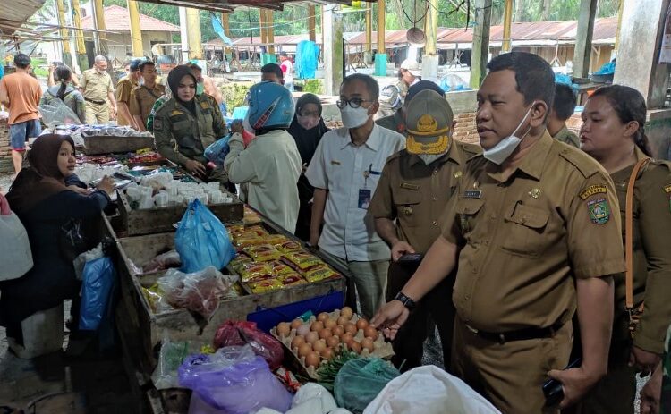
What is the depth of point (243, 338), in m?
2.227
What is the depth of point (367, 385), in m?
1.877
